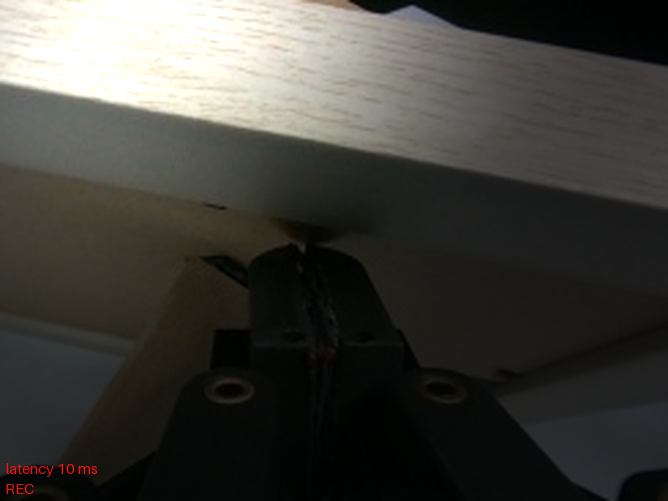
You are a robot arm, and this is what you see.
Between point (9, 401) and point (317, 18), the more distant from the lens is point (9, 401).
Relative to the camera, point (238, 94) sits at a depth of 7.5 cm.
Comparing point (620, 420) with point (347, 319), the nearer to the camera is point (347, 319).
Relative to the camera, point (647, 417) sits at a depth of 28.2 cm.
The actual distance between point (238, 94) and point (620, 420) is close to 26.2 cm.
